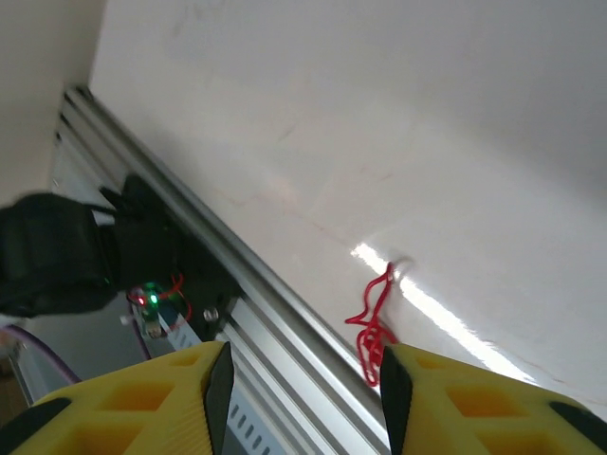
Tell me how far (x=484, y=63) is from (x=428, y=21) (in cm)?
4.2

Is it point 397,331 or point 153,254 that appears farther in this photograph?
point 153,254

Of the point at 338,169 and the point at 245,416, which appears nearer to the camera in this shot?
the point at 338,169

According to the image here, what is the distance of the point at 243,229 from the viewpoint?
308 millimetres

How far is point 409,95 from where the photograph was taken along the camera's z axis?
216mm

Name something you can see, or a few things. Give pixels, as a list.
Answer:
- red cable (375, 318)

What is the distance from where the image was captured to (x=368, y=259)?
23.9 cm

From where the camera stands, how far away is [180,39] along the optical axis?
1.130 ft

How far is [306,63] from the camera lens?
259mm

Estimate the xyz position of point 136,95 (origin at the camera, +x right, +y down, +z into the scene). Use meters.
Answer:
(-0.178, -0.142, 0.397)

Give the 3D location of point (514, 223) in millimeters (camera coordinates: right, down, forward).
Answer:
(108, -2, 187)

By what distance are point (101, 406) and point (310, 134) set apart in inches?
8.81

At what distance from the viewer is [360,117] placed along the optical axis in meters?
0.24

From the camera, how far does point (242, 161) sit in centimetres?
30.4

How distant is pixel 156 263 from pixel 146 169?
4.65 inches

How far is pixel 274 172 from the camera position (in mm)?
283

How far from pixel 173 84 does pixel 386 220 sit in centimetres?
25.4

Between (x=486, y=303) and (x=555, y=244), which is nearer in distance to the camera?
(x=555, y=244)
